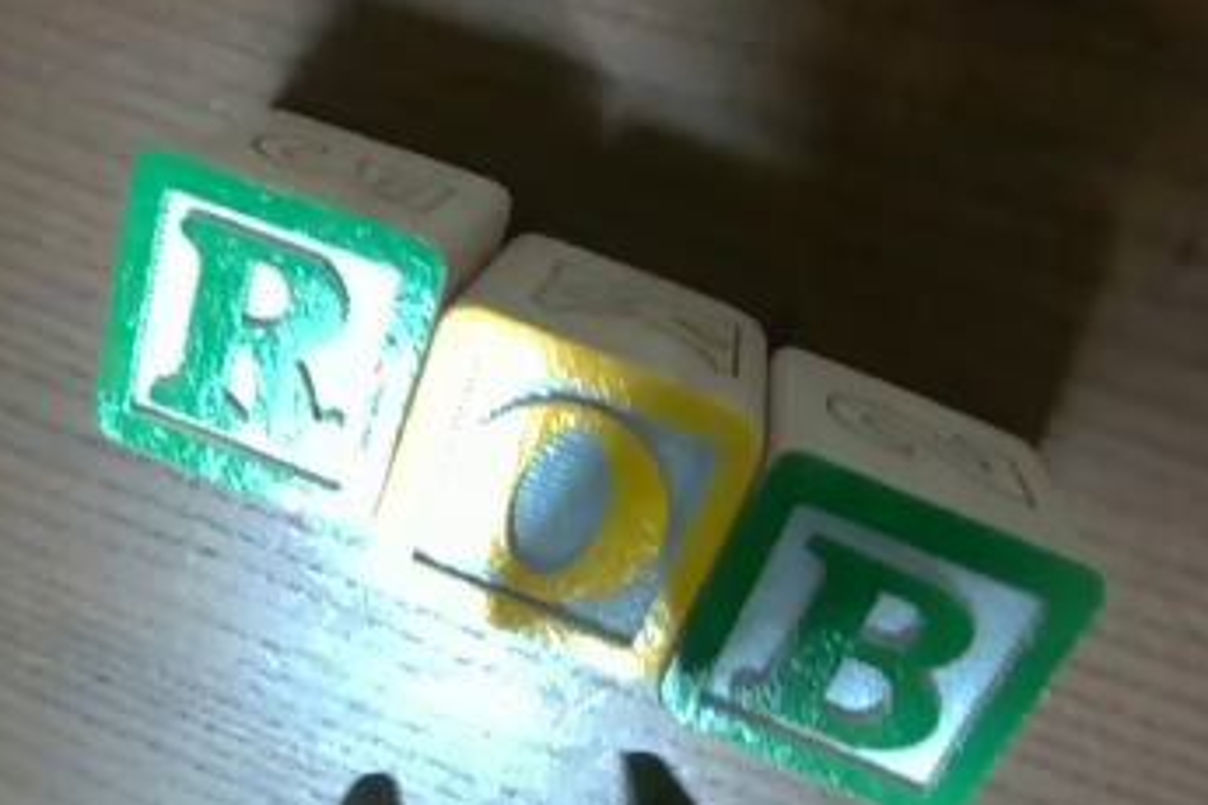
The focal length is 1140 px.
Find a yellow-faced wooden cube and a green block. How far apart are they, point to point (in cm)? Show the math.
Yellow-faced wooden cube: pixel (579, 449), depth: about 10.0 cm
Green block: pixel (299, 243), depth: about 10.0 cm
Offset across the image: about 3.1 cm
Depth offset = 10.0 - 10.0 = 0.0 cm
Straight-line distance = sqrt(offset across the image^2 + depth offset^2) = sqrt(3.1^2 + 0.0^2) = 3.1 cm
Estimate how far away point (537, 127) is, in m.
0.12
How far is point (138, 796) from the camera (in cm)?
17.0
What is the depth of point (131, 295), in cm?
10.5
